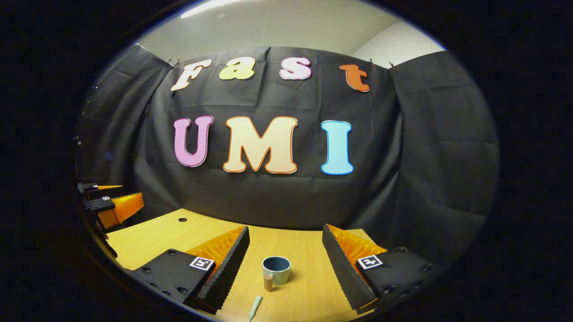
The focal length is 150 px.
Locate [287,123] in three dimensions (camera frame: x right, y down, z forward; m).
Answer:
(0.002, -0.238, 0.709)

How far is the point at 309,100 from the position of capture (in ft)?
2.40

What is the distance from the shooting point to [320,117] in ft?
2.35

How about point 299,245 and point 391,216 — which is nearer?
point 299,245

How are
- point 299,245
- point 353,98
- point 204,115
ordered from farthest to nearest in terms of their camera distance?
1. point 353,98
2. point 204,115
3. point 299,245

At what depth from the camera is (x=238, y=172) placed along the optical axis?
0.69 meters

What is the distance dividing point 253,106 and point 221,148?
30.3cm

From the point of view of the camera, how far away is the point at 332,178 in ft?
2.25

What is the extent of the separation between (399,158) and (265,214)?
0.85 metres

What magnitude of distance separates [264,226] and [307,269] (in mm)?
398

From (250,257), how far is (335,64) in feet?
4.47

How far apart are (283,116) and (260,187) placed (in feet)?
1.42

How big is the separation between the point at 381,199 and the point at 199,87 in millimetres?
1286

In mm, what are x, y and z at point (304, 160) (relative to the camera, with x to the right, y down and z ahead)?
(85, -22, 697)

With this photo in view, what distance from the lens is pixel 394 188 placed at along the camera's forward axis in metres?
0.67

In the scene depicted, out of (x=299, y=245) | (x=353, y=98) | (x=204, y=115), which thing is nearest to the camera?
(x=299, y=245)

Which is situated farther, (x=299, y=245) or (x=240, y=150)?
(x=240, y=150)

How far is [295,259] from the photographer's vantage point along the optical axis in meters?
0.42

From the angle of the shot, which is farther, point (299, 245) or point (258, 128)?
point (258, 128)

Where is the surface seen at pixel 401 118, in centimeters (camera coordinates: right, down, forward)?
(75.0, -34.6, 67.2)

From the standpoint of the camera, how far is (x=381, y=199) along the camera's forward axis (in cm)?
67.7

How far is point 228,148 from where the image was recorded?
27.04 inches

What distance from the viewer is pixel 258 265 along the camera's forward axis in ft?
1.21
